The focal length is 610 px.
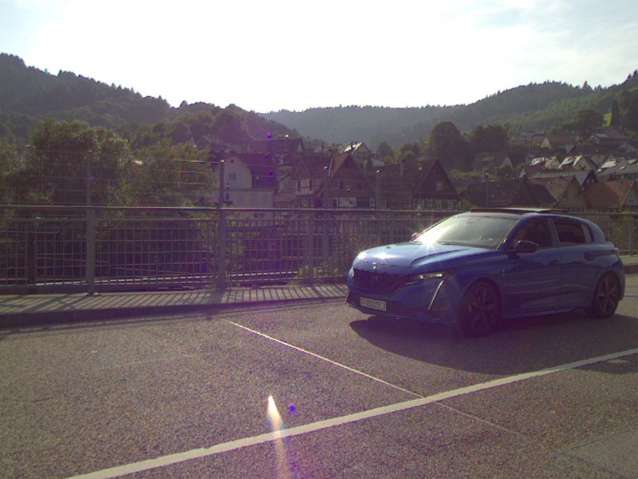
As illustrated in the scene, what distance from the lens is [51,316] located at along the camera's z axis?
722 cm

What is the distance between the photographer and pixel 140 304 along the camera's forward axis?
26.6ft

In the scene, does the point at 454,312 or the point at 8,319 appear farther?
the point at 454,312

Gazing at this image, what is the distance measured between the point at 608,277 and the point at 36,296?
8.05 m

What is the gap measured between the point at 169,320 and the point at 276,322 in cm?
136

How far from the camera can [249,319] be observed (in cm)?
789

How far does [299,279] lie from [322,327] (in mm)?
4187

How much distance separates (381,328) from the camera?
7.35 meters

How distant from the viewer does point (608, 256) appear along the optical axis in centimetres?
884

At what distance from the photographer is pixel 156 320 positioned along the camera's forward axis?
750 centimetres

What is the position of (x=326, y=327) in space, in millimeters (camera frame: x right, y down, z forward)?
(79, 1024, 7505)

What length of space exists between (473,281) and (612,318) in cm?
244

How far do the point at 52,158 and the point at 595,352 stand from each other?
4563 cm

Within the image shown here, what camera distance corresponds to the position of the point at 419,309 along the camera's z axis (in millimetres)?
8767

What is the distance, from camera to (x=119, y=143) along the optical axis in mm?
46409

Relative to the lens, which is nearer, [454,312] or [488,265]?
[488,265]

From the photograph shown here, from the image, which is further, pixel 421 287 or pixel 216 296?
pixel 216 296

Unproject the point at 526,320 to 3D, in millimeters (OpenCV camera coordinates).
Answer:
(2569, 958, 7857)

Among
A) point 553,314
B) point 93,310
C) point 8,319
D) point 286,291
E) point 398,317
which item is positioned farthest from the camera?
point 286,291

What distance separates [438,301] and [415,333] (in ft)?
2.66

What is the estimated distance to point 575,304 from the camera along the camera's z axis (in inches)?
334

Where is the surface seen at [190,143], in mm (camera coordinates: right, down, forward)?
(-11125, -7912, 51349)

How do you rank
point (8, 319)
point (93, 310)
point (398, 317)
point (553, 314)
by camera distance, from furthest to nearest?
point (553, 314) → point (398, 317) → point (93, 310) → point (8, 319)
